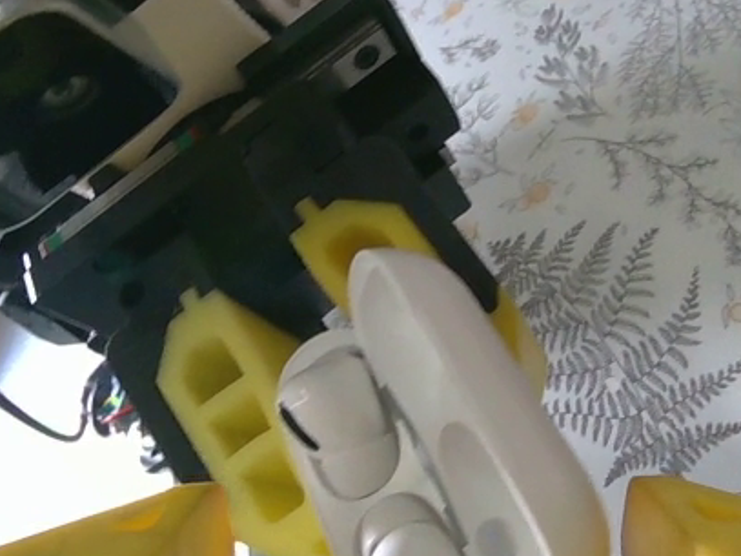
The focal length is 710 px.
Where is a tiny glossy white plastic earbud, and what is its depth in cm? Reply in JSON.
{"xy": [334, 412], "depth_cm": 10.7}
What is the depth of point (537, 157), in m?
0.386
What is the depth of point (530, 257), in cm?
35.5
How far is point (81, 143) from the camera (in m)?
0.109
